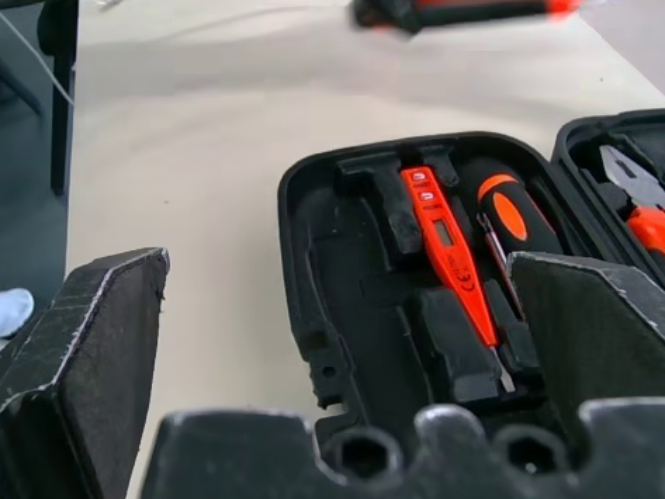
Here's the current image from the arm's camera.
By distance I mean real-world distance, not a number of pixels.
[INFO] the spot at (248,162) / the spot at (511,366) distance: 18.4 cm
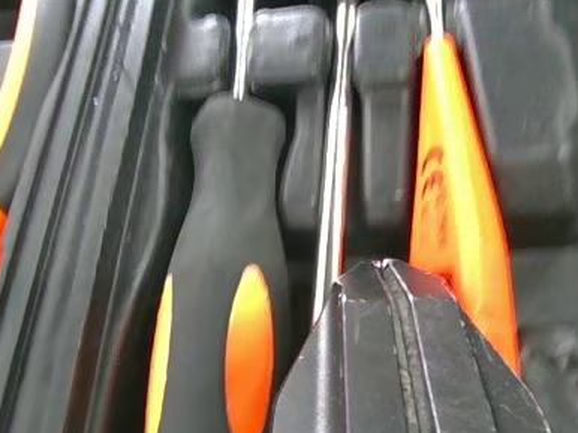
[INFO] the spot at (372,222) / the spot at (6,101) distance: 8.1 cm
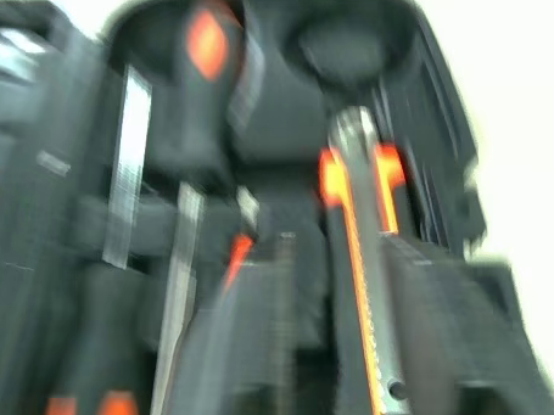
[INFO] the spot at (466,414) / the spot at (60,254) distance: 13.4 cm
